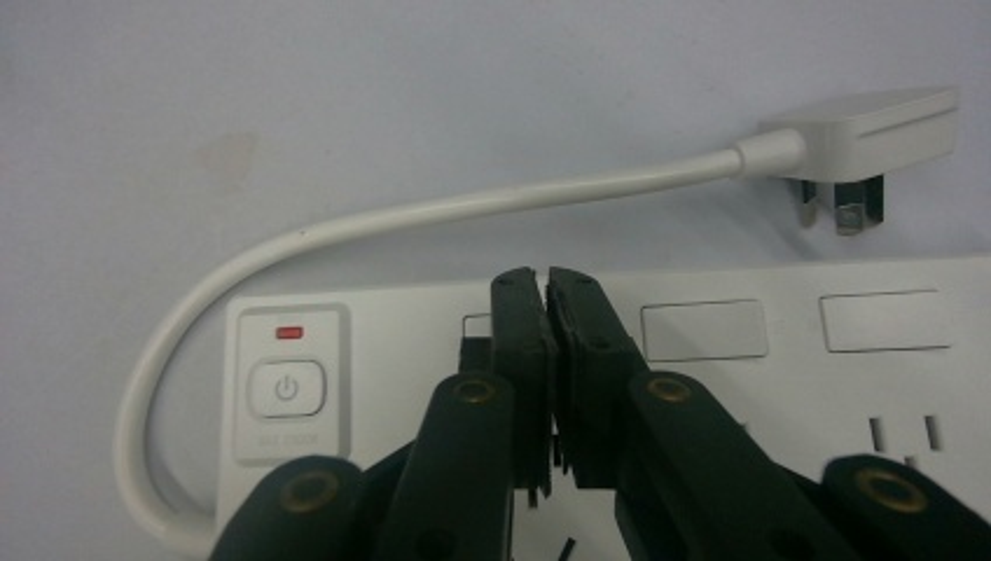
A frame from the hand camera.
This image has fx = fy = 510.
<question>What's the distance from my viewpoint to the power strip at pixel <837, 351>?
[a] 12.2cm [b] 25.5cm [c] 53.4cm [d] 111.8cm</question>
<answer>[a] 12.2cm</answer>
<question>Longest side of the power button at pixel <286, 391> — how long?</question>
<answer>1.8cm</answer>
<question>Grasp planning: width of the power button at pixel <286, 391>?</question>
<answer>1.3cm</answer>
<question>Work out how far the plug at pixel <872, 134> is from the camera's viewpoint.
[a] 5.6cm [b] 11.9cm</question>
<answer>[b] 11.9cm</answer>
